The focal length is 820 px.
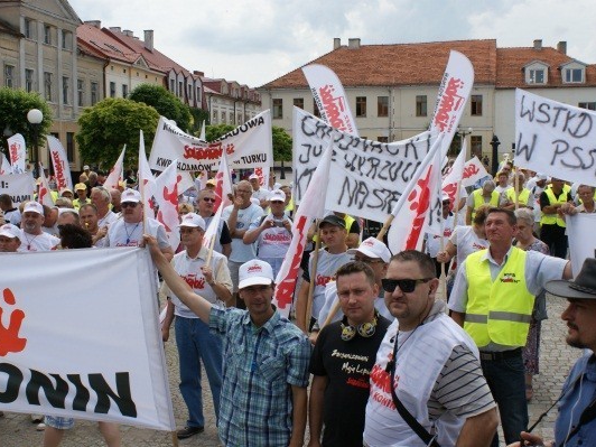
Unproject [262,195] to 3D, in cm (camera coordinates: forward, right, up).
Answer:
(1395, -60, 47)

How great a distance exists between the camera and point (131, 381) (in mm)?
4437

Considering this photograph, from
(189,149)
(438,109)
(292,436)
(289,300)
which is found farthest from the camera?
(189,149)

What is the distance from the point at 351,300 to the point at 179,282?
1.15 m

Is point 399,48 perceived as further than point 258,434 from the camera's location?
Yes

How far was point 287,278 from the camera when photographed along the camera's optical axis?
5855mm

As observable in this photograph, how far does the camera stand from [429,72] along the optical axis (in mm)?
64932

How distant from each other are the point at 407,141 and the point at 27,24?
2027 inches

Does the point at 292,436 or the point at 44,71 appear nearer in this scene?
the point at 292,436

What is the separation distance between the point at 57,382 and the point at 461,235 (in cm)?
495

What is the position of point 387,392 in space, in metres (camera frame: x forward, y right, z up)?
(3.63, 0.39, -0.75)

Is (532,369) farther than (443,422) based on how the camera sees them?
Yes

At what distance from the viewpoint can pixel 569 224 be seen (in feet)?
17.5

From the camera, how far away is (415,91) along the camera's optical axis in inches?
2559

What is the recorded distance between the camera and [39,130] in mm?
40338

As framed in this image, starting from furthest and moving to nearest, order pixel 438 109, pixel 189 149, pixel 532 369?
pixel 189 149 > pixel 438 109 > pixel 532 369

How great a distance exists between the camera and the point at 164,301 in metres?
12.1

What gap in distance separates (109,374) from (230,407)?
68 cm

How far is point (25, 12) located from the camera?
52967mm

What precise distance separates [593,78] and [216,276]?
205ft

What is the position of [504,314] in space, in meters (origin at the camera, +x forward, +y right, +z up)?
(5.58, 1.40, -0.61)

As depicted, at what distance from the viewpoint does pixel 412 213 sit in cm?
597

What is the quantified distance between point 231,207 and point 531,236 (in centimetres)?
369
